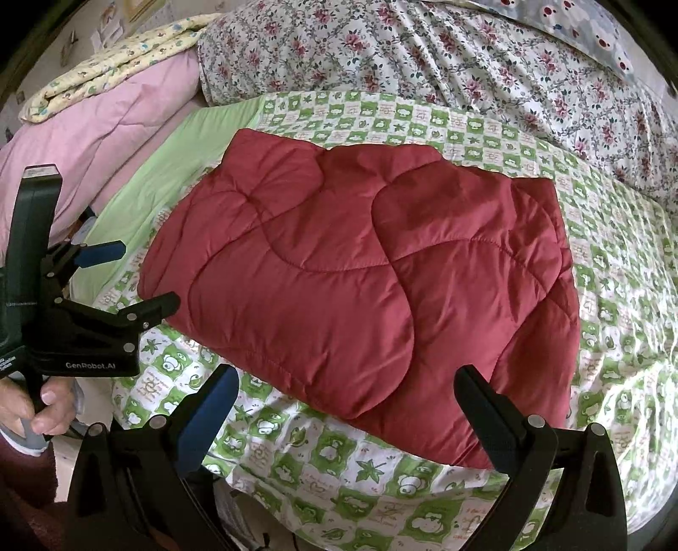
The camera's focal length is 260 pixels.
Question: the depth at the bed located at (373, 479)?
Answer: 18.5 centimeters

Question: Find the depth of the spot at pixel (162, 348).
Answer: 27.1 centimeters

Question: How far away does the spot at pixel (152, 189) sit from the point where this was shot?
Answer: 48.7 centimeters

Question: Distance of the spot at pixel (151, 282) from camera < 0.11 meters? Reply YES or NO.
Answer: NO

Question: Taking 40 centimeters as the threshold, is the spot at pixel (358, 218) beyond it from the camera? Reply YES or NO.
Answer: NO

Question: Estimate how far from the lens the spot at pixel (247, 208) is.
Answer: 25.1 centimeters

